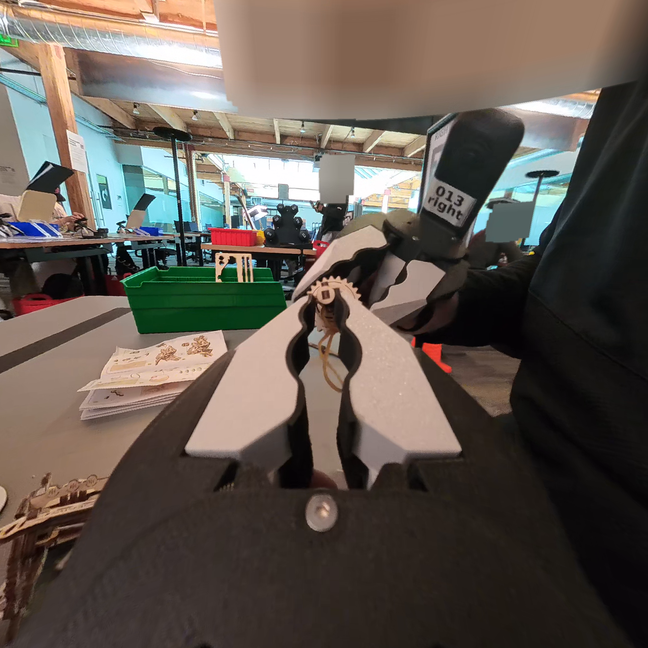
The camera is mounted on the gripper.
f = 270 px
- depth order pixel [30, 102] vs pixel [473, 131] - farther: pixel [30, 102]
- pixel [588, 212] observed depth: 0.7 ft
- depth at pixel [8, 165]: 15.6 ft
